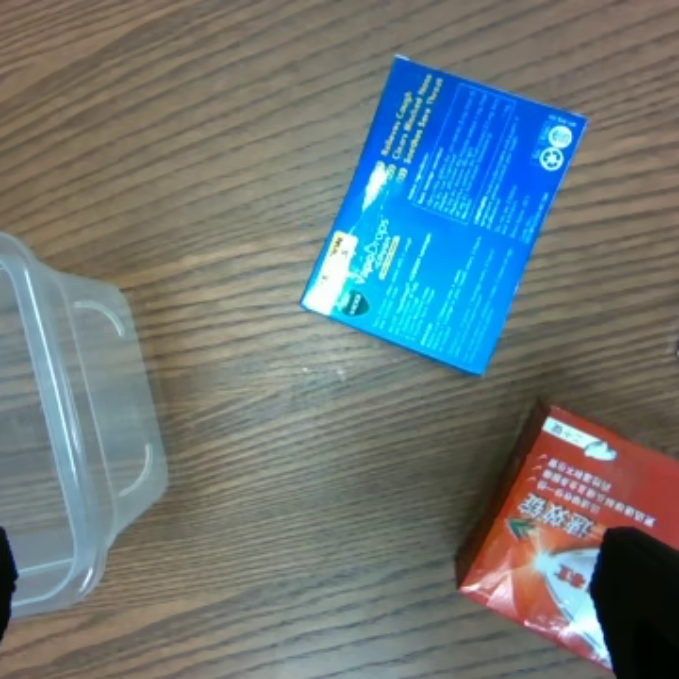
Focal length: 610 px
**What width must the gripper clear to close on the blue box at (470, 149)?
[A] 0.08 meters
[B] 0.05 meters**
[A]

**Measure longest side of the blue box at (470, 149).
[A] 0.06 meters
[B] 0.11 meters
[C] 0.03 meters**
[B]

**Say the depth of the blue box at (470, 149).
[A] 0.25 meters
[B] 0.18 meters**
[A]

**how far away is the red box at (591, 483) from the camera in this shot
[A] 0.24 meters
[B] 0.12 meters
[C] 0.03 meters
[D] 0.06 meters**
[A]

